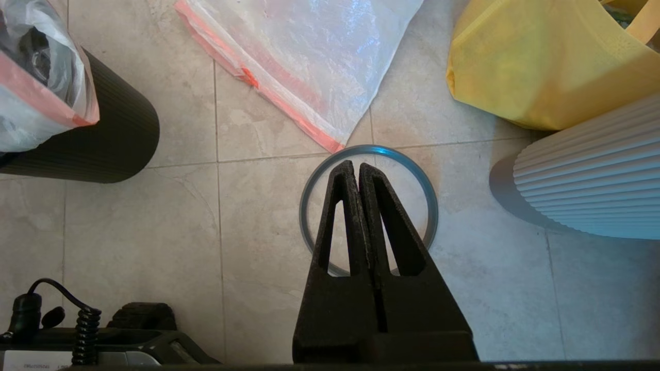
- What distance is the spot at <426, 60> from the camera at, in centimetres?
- Roughly 64.0 centimetres.
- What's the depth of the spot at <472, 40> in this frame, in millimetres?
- Roughly 547 millimetres.
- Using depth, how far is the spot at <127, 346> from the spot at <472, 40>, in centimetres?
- Roughly 66.3 centimetres.
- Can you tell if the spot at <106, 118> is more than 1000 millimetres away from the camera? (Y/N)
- N.
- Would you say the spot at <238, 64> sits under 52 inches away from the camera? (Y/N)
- Y.
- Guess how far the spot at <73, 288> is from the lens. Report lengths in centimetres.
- Roughly 61.7 centimetres.
